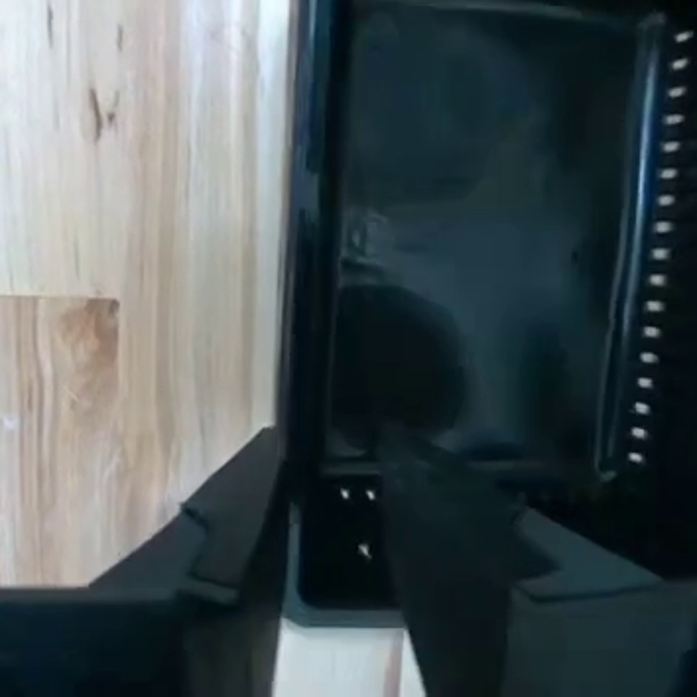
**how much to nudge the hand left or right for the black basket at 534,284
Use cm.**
6.0 cm right

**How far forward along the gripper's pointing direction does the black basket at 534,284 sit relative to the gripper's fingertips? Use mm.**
~77 mm

